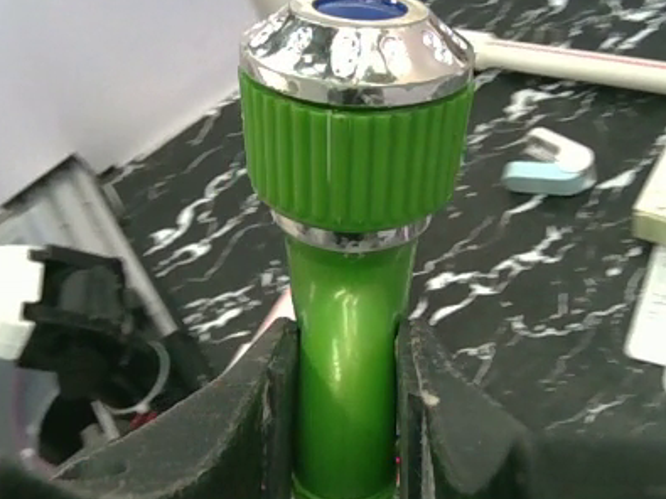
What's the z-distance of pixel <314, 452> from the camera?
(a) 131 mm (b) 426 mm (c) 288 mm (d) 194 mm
a

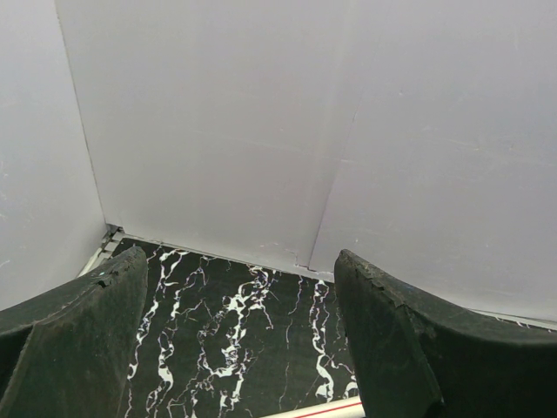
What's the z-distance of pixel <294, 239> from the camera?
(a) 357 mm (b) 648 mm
b

